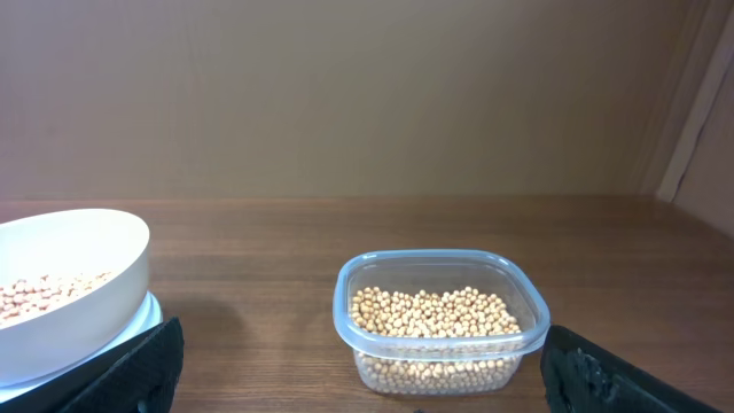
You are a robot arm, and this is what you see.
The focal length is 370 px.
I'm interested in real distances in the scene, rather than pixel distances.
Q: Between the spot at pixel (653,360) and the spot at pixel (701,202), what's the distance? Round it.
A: 16 in
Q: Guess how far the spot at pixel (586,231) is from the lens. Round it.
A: 21 in
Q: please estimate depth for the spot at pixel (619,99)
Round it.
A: 23 in
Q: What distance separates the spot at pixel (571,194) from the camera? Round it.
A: 26 in
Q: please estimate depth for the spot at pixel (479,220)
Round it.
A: 22 in
